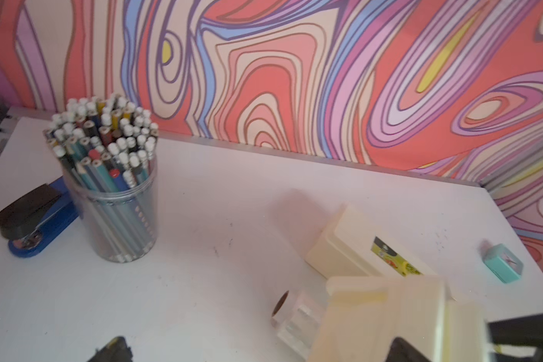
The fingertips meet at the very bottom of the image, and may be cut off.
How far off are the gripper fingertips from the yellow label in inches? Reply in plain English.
The fingertips are 14.6 in from the yellow label.
